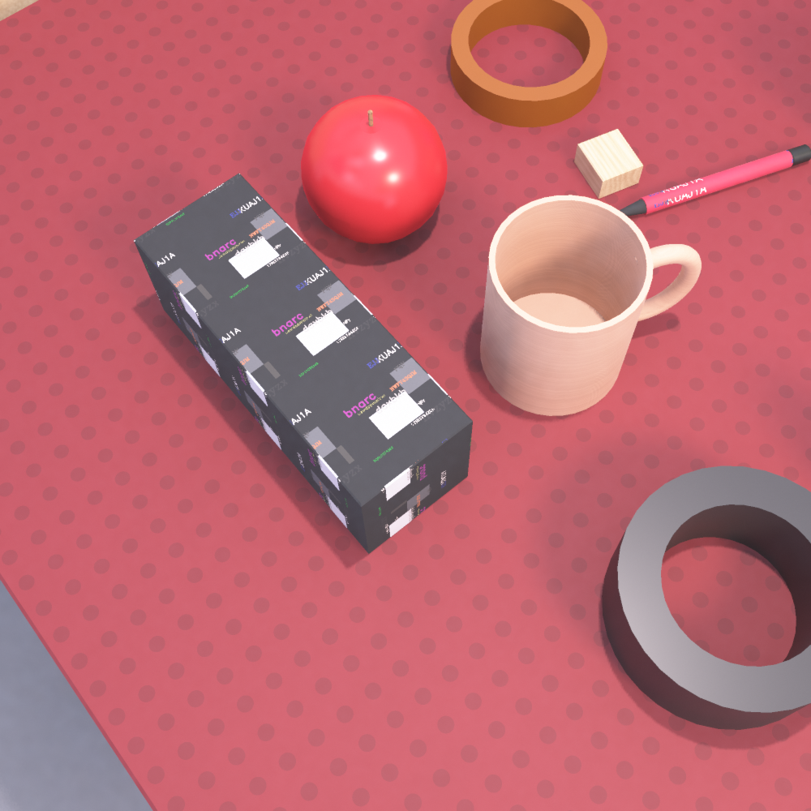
Q1. Give the depth of the pen at 718,181 relative to the camera. (Unit: inches) Answer in JSON.
A1. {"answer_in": 24.6}

Q2. Work out how far the mug at 569,286 is from the camera's viewpoint. (Unit: inches) Answer in JSON.
A2. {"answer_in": 23.2}

Q3. Where along the depth axis is the spot at pixel 560,358, counting from the camera? (Unit: inches) Answer in JSON.
A3. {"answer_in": 20.2}

Q4. what's the real distance the block at 608,163 to the mug at 569,286
(Unit: inches) Answer in JSON.
A4. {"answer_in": 3.4}

Q5. Check which of the spot at pixel 649,611 and the block at 608,163 is farther from the camera. Answer in JSON.
A5. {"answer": "block at 608,163"}

Q6. Work out which of the spot at pixel 448,220 and the spot at pixel 23,677 is closer to the camera. Answer in JSON.
A6. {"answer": "spot at pixel 448,220"}

Q7. Kindly provide the distance between the spot at pixel 448,220 and the spot at pixel 418,185. (Unit: inches) Answer in JSON.
A7. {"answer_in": 2.5}

